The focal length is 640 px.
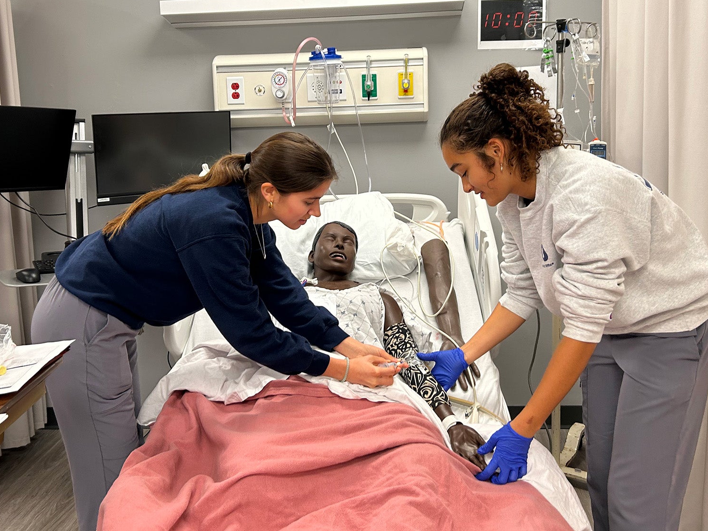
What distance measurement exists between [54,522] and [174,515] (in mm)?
1469

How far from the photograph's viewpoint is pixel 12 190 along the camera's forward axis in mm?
2584

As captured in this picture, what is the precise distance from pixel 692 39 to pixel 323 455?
1.47m

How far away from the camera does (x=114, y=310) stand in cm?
170

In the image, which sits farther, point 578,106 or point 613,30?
point 578,106

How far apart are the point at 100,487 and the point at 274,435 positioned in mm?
621

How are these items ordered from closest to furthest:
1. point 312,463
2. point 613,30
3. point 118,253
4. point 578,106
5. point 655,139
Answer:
point 312,463 < point 118,253 < point 655,139 < point 613,30 < point 578,106

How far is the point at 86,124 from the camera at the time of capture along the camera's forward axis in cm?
313

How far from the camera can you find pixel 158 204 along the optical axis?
1616mm

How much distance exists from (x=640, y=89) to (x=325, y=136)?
1465mm

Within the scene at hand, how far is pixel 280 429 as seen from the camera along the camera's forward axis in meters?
1.55

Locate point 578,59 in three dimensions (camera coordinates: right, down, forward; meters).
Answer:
(0.82, -0.75, 2.31)

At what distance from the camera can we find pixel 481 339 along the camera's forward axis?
187 cm

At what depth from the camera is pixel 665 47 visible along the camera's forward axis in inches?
76.7

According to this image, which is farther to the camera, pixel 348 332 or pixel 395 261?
pixel 395 261

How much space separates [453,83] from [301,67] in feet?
2.33

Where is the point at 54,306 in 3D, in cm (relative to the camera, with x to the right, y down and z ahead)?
(-79, 11, 169)

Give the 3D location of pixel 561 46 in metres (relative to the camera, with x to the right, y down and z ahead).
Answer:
(0.75, -0.80, 2.31)

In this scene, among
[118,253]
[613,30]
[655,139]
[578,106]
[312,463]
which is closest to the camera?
[312,463]

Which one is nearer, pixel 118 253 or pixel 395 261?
pixel 118 253

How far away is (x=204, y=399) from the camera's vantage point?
5.69 feet

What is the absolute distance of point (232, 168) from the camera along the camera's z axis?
63.0 inches

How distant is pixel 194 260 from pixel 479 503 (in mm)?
837
